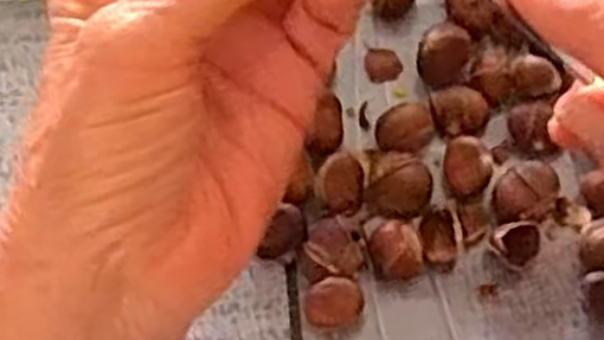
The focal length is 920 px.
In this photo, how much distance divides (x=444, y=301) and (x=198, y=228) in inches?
4.74

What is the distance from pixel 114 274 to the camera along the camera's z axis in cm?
23.3

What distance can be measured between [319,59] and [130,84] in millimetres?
65

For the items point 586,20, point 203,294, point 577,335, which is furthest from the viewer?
point 577,335

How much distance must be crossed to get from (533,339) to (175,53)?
0.569ft

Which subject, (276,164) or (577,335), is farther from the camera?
(577,335)

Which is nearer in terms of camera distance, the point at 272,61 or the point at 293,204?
the point at 272,61

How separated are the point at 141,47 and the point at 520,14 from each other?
9.5 cm

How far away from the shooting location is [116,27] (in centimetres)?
21.8

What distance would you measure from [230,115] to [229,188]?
0.021 m

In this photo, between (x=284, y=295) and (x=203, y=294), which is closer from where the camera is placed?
(x=203, y=294)

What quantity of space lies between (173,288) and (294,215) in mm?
95

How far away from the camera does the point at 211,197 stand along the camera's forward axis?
249mm

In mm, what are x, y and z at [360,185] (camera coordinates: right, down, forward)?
(22, 6, 339)

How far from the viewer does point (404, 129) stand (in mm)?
348

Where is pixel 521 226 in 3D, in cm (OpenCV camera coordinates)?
(7.9, 2.0, 32.5)

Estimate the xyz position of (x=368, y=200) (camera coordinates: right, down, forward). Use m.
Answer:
(0.025, 0.011, 0.338)

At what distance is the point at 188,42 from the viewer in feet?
0.731

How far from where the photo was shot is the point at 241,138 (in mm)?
256

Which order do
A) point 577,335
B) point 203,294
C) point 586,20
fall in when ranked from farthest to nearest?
point 577,335, point 203,294, point 586,20

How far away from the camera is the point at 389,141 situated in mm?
350

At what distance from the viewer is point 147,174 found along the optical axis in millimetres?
227

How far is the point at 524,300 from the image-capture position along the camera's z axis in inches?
12.86
